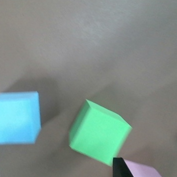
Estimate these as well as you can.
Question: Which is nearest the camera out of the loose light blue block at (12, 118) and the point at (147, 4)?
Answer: loose light blue block at (12, 118)

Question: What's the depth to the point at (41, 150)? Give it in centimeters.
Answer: 31.4

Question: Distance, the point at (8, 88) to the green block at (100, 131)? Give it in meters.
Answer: 0.157

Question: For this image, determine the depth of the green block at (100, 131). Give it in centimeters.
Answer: 25.6

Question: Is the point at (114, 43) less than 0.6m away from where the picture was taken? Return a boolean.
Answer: True

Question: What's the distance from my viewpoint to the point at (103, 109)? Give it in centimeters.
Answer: 28.6

